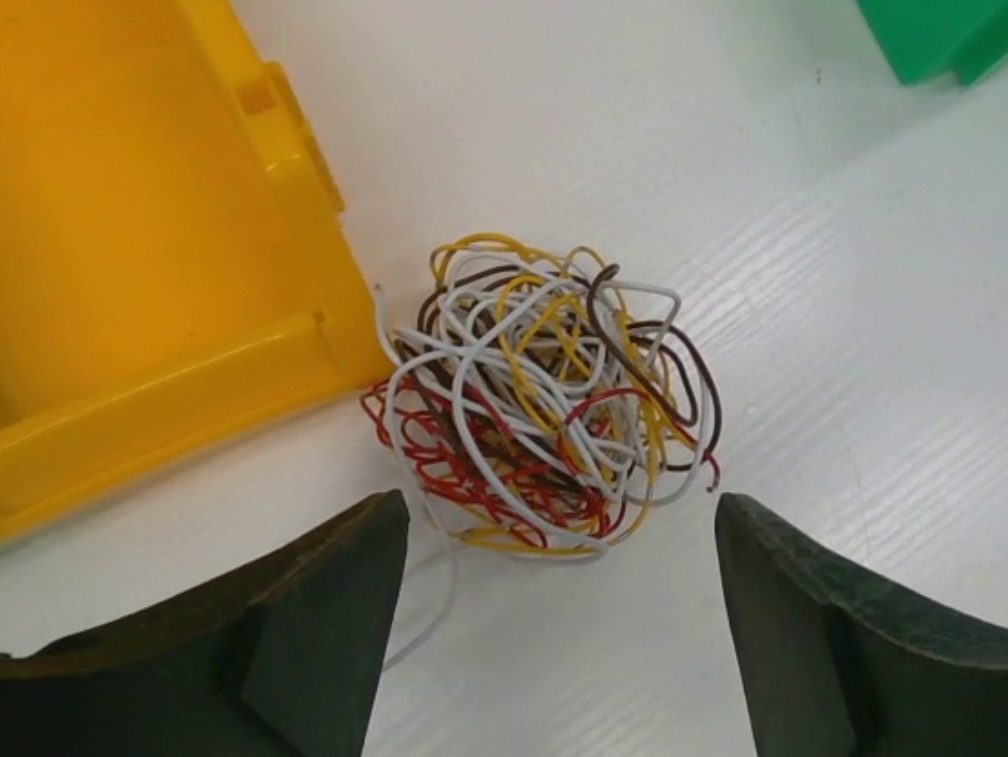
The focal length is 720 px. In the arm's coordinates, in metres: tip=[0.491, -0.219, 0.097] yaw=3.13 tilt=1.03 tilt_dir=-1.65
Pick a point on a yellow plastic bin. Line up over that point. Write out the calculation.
Yellow plastic bin: at (185, 294)
Where the gripper would land: (548, 509)
Gap right in the picture: about -0.109 m
Gap up in the picture: about 0.066 m
Picture right, in the arm's axes = (cos(yaw), sin(yaw)) = (cos(3.13), sin(3.13)) = (-1.000, 0.012)
Picture up, in the arm's axes = (-sin(yaw), cos(yaw)) = (-0.012, -1.000)
Move = gap right * picture right + gap up * picture up = -0.109 * (-1.000, 0.012) + 0.066 * (-0.012, -1.000) = (0.108, -0.067) m
Goal = tip + move = (0.491, -0.219) + (0.108, -0.067) = (0.599, -0.286) m
Length of the move = sqrt(0.108^2 + (-0.067)^2) = 0.127 m
Lined up before the move (within 0.02 m)? 0.127 >= 0.02, so no
